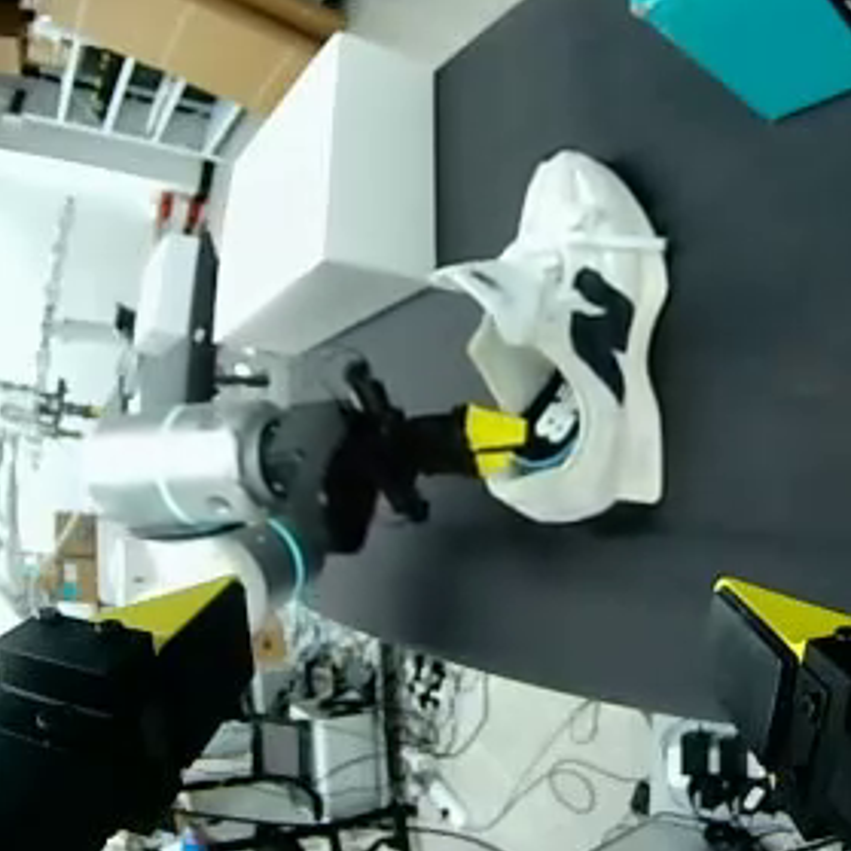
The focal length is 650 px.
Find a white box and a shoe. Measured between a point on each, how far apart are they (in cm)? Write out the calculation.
White box: at (327, 224), depth ≈ 62.8 cm
Shoe: at (578, 291), depth ≈ 44.7 cm
Offset in the image plane ≈ 24.0 cm
Depth offset = 62.8 − 44.7 = 18.1 cm
Total distance = √(offset in the image plane² + depth offset²) = √(24.0² + 18.1²) = 30.1 cm
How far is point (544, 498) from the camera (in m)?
0.424
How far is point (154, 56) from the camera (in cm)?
317.3
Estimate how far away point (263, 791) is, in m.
2.025
